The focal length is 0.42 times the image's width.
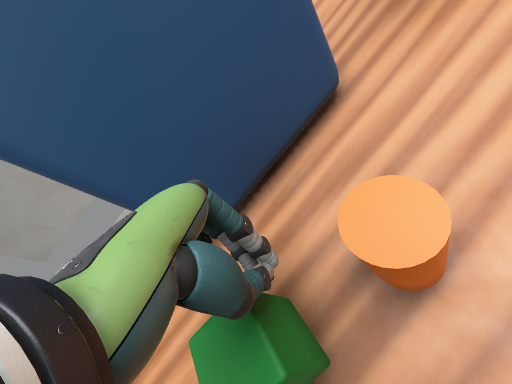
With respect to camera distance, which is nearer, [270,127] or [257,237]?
[257,237]

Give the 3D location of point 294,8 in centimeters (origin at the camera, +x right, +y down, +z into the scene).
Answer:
(4.1, -19.4, 24.0)

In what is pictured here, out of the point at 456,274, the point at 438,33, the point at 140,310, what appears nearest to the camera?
the point at 140,310

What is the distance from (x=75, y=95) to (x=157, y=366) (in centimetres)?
34.7

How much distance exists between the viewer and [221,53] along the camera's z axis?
224 millimetres

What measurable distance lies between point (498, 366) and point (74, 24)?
14.91 inches

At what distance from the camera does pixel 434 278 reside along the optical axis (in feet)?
0.55

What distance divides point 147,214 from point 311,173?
9.72 inches

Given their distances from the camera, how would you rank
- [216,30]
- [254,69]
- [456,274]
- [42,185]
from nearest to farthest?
1. [456,274]
2. [216,30]
3. [254,69]
4. [42,185]

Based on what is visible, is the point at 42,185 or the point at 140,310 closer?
the point at 140,310

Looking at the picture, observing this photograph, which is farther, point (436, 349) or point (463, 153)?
point (463, 153)

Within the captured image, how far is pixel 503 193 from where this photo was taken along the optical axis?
0.19m

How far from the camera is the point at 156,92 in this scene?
0.21 metres

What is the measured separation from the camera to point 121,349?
0.203 ft

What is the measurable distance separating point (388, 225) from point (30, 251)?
4570 mm

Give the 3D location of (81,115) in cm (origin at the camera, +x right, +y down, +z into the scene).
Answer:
(-14.7, -6.4, 19.1)

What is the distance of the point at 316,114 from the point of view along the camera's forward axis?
1.162 ft

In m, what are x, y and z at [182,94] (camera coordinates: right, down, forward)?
(-0.072, -0.096, 0.224)

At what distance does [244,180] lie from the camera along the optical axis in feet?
1.05

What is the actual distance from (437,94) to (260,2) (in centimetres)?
21.8

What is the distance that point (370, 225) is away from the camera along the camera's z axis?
0.469 feet

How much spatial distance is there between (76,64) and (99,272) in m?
0.18

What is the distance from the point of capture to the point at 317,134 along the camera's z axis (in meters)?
0.34
